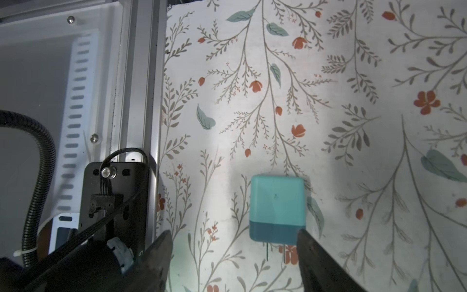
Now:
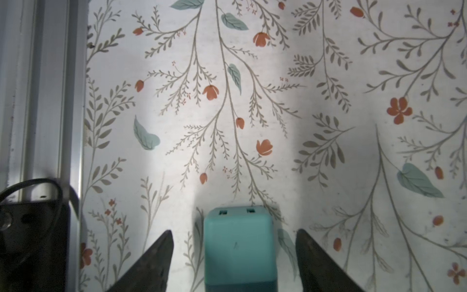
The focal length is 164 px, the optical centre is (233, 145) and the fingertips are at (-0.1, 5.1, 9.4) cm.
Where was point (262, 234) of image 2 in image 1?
[296, 192]
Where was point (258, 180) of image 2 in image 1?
[292, 156]
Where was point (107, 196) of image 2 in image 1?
[176, 162]
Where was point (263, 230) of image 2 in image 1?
[297, 189]
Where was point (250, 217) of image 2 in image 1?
[287, 179]
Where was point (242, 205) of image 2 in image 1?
[278, 175]
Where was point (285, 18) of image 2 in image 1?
[321, 24]
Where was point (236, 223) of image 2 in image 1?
[276, 182]
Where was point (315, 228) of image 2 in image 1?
[340, 198]
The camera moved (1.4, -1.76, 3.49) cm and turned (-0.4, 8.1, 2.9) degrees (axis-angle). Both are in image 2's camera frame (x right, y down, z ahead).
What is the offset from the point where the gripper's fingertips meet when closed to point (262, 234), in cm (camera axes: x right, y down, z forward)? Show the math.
Same point in image 1: (296, 192)
Lens distortion: small
Corrected for the turn = (296, 192) rotated by (0.4, -8.1, -2.9) degrees = (273, 186)
Parallax in y = 186 - 234 = -48 px
Pixels from centre = 186 - 145 = 41 px
Depth = (focal length × move down - pixels from centre × move ahead) / parallax = (164 × (-1.76) - 41 × 3.49) / (-48) = (-288.64 - 143.09) / (-48) = -431.73 / (-48) = 9.0 cm
Right of the camera ≈ 1.6 cm
Down from the camera ≈ 4.5 cm
From the fingertips = (right, down, depth) - fingertips = (1.6, 4.5, 9.0) - (-0.1, 5.1, 9.4) = (1.7, -0.6, -0.4) cm
Between the fingers? yes
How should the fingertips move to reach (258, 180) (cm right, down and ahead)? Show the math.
Same point in image 1: (292, 156)
Lens distortion: small
Corrected for the turn = (292, 156) rotated by (0.4, -8.1, -2.9) degrees = (267, 152)
Parallax in y = 152 - 180 = -28 px
Pixels from centre = 152 - 145 = 7 px
Depth = (focal length × move down - pixels from centre × move ahead) / parallax = (164 × (-1.76) - 7 × 3.49) / (-28) = (-288.64 - 24.43) / (-28) = -313.07 / (-28) = 11.2 cm
Right of the camera ≈ 1.7 cm
Down from the camera ≈ 2.2 cm
From the fingertips = (right, down, depth) - fingertips = (1.7, 2.2, 11.2) - (-0.1, 5.1, 9.4) = (1.8, -2.9, 1.8) cm
Between the fingers? no
